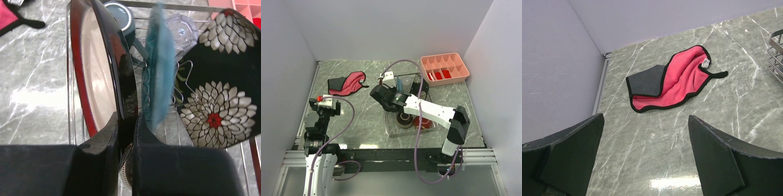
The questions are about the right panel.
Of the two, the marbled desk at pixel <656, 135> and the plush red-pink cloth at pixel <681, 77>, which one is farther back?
The plush red-pink cloth is further away.
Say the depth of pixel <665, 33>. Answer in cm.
Pixel <665, 33> sits about 63 cm away.
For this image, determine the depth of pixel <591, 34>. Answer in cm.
The camera is 63 cm from pixel <591, 34>.
